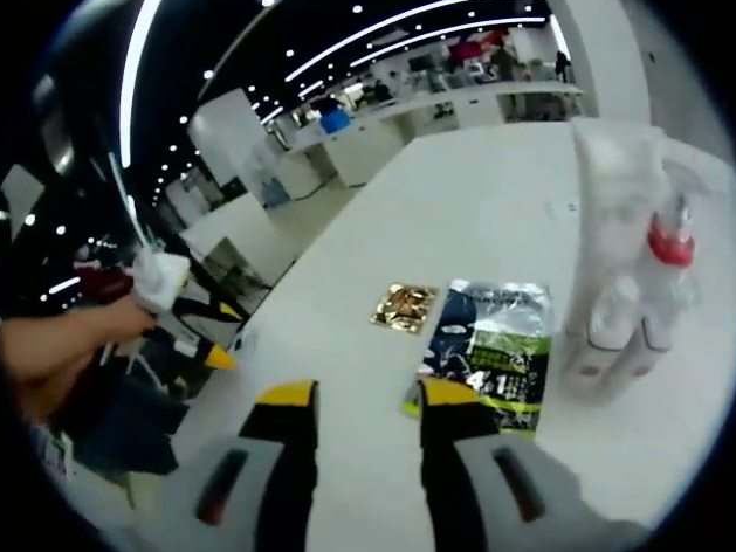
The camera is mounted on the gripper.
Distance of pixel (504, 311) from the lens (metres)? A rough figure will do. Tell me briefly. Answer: Pixel (504, 311) lies at roughly 0.21 metres from the camera.
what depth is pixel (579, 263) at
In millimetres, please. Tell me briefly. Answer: The distance from the camera to pixel (579, 263) is 111 millimetres.
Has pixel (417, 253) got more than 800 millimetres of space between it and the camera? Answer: nope
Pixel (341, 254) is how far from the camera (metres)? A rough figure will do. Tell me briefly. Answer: Pixel (341, 254) has a depth from the camera of 0.43 metres.
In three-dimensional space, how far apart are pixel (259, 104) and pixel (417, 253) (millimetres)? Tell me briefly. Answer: A straight line from pixel (259, 104) to pixel (417, 253) would be 5528 millimetres long.
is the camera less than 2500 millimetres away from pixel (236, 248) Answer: yep
